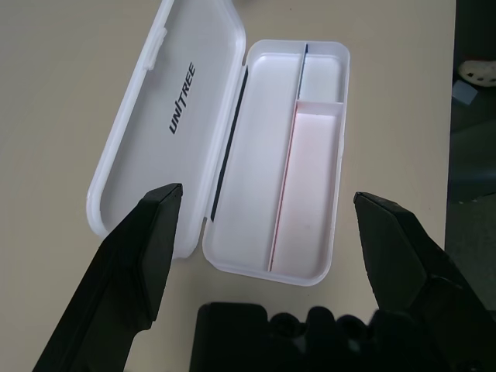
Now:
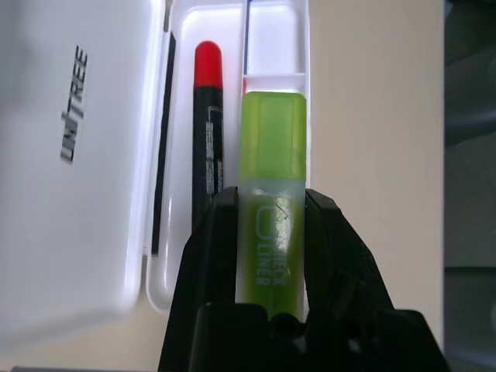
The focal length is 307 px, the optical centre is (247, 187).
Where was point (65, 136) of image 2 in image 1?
[174, 115]
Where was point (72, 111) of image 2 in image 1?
[180, 101]
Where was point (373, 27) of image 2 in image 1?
[397, 78]
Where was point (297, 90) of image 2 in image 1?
[335, 116]
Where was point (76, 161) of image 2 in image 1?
[176, 133]
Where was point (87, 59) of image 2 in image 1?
[195, 71]
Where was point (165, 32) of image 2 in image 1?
[242, 65]
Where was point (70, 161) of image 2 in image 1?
[173, 132]
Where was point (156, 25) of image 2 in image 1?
[237, 59]
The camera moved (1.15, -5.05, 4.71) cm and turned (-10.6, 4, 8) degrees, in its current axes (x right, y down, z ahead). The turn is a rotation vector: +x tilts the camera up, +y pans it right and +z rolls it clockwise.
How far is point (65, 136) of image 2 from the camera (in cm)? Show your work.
In image 1: (174, 115)
Lens distortion: small
With the camera's turn undone = (174, 115) rotated by (10.6, -4, -8) degrees = (131, 63)
Disparity in y = 63 - 136 = -73 px
Pixels from centre = 63 - 187 = -124 px
Depth = (focal length · move down - pixels from centre · move ahead) / disparity = (307 · (-5.05) - (-124) · 4.71) / (-73) = (-1550.35 - (-584.04)) / (-73) = -966.31 / (-73) = 13.2 cm
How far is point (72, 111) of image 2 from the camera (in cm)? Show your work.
In image 1: (180, 101)
Lens distortion: small
With the camera's turn undone = (180, 101) rotated by (10.6, -4, -8) degrees = (135, 46)
Disparity in y = 46 - 111 = -65 px
Pixels from centre = 46 - 187 = -141 px
Depth = (focal length · move down - pixels from centre · move ahead) / disparity = (307 · (-5.05) - (-141) · 4.71) / (-65) = (-1550.35 - (-664.11)) / (-65) = -886.24 / (-65) = 13.6 cm
